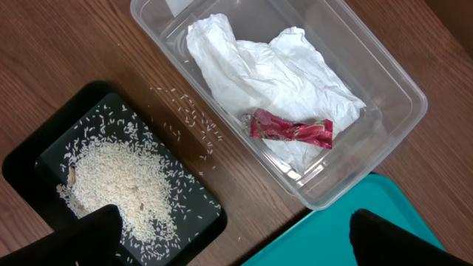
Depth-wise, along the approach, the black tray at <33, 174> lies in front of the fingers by 8.6 inches.
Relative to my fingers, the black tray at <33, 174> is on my left.
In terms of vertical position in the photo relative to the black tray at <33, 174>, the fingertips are further down.
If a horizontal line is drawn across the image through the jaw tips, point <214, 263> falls below it.
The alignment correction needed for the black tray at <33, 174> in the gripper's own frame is 11.8 inches left and 5.4 inches down.
